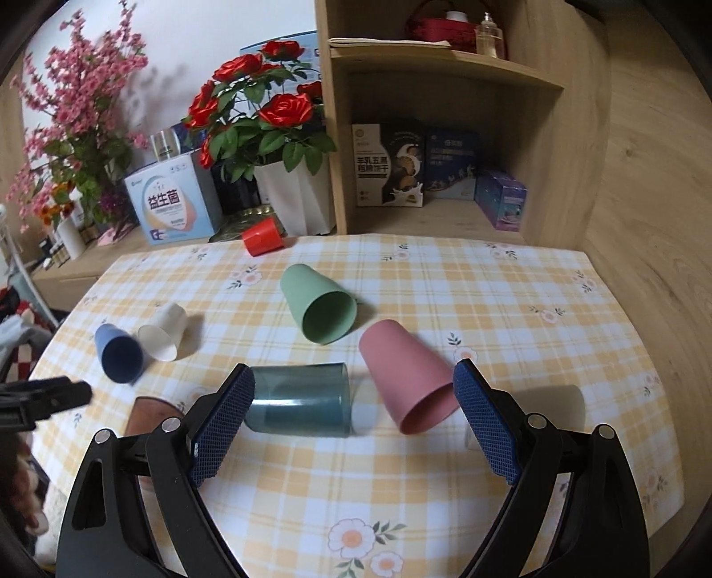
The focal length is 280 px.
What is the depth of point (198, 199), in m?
0.574
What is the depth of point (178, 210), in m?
0.593
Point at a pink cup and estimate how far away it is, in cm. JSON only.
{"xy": [409, 383], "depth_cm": 20.3}
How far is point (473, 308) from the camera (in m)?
0.351
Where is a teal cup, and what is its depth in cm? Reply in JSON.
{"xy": [302, 400], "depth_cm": 20.2}
